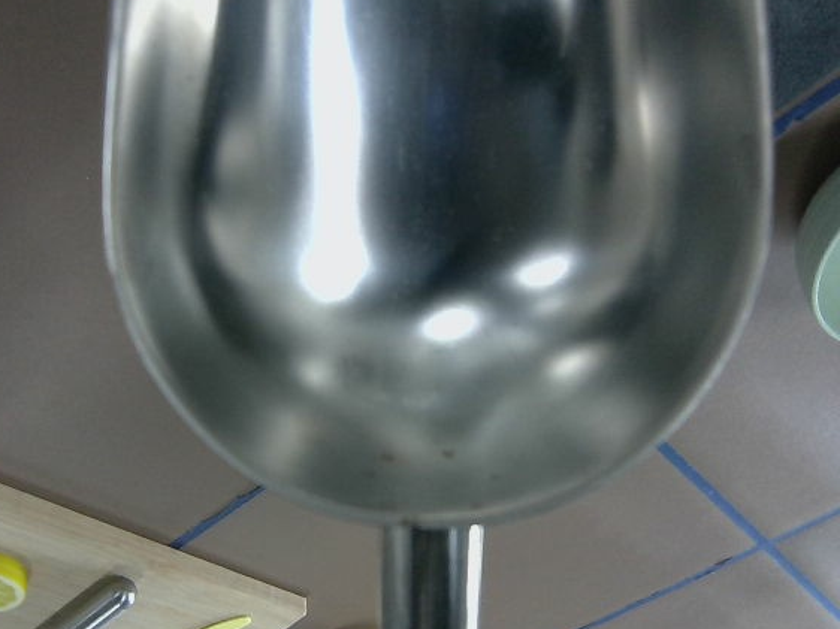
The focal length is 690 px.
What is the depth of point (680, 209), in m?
0.124
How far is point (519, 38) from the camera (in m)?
0.120
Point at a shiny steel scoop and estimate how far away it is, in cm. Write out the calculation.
Location: (437, 223)
Edge pixels: (132, 333), (733, 333)
Apparent size = 733 - 132 = 601 px
Physical size: about 10.9 cm
Distance = focal length * physical size / apparent size = 690 * 10.9 / 601 = 12.5 cm
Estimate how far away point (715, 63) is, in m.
0.122
